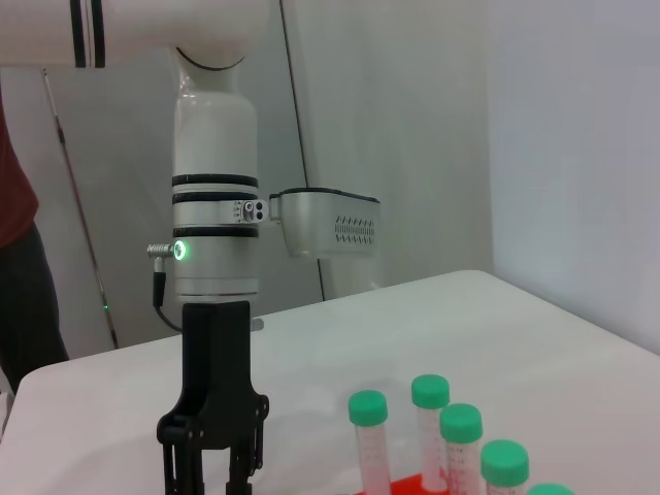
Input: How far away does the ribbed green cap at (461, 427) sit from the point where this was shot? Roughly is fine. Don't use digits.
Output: Twenty-eight centimetres
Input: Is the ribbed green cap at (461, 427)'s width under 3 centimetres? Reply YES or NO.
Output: YES
